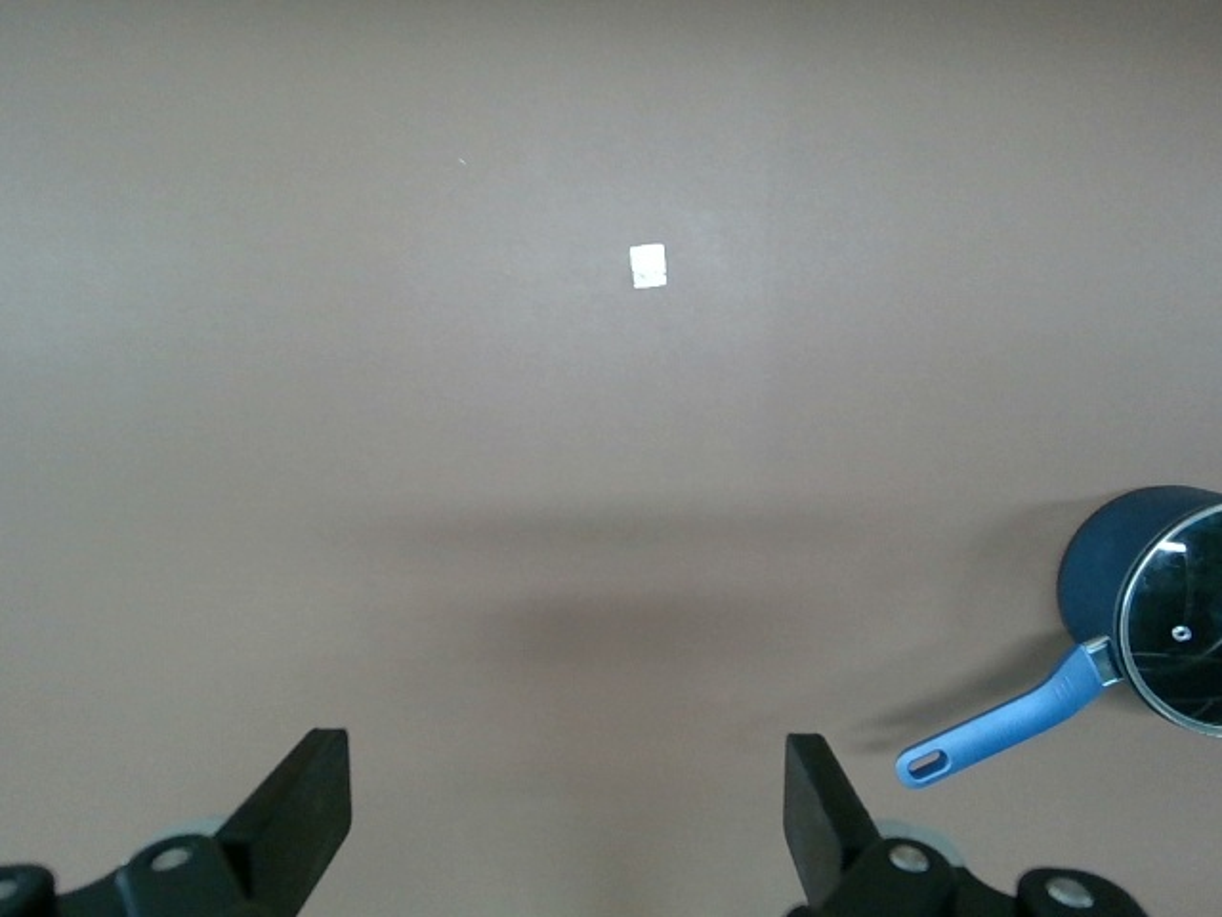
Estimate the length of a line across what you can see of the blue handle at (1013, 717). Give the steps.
Physical size ≈ 16.0 cm
Opposite edges: (906, 782), (1099, 666)
Apparent size = √((1099 - 906)² + (782 - 666)²) = 225 px
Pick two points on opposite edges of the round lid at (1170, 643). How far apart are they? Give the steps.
Physical size ≈ 12.7 cm
Opposite edges: (1170, 532), (1170, 717)
Apparent size = 717 - 532 = 185 px
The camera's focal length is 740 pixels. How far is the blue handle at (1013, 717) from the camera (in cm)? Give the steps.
Depth = focal length · physical size / apparent size = 740 · 16.0 / 225 = 52.6 cm
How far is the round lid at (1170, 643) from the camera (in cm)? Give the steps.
Depth = focal length · physical size / apparent size = 740 · 12.7 / 185 = 50.8 cm
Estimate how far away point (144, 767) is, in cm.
63.1
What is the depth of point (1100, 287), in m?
0.552
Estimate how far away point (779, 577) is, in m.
0.590
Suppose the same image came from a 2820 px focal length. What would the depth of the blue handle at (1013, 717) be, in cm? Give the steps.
Depth = focal length · physical size / apparent size = 2820 · 16.0 / 225 = 200.5 cm
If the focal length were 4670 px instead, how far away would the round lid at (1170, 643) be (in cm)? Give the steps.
Depth = focal length · physical size / apparent size = 4670 · 12.7 / 185 = 320.6 cm
